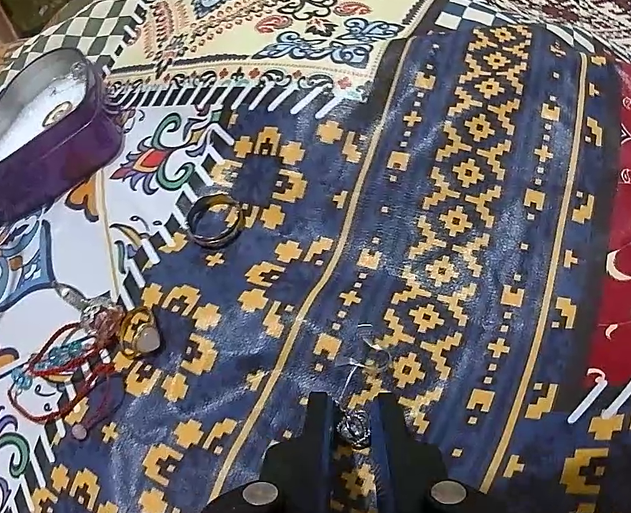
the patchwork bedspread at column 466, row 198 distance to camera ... 5.7 in
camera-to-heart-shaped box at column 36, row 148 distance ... 6.5 in
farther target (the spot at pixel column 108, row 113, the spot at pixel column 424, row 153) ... The spot at pixel column 108, row 113
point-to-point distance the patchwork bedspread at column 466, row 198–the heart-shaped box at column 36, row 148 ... 7.1 in
